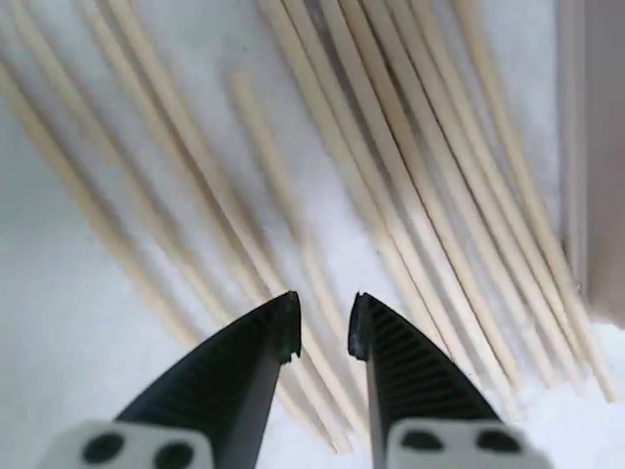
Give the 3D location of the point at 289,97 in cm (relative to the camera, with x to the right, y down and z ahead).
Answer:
(-1.0, -4.1, 13.2)

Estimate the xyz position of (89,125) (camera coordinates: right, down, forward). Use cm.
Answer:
(-7.1, -3.3, 13.3)

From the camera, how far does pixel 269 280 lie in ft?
0.494

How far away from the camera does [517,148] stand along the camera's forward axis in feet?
0.456

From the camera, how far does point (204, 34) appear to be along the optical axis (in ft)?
0.416

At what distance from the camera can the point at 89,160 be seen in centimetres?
13.6

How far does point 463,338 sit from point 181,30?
0.139m

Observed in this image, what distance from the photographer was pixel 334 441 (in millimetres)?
173

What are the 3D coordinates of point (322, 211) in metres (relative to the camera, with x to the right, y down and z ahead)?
(0.000, -0.008, 0.144)

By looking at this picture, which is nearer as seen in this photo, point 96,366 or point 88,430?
point 88,430

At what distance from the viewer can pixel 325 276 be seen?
151 mm

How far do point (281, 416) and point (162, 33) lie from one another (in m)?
0.137

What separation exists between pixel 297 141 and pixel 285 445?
0.117m

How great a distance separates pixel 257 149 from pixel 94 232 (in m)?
0.059

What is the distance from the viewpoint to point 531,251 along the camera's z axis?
15.2 centimetres

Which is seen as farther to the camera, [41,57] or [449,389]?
[41,57]

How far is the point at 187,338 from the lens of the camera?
156 millimetres

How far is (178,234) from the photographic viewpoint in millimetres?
144

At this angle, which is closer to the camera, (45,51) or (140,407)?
(140,407)

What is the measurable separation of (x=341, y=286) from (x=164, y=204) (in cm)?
6.4

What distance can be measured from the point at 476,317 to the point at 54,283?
14.6 cm
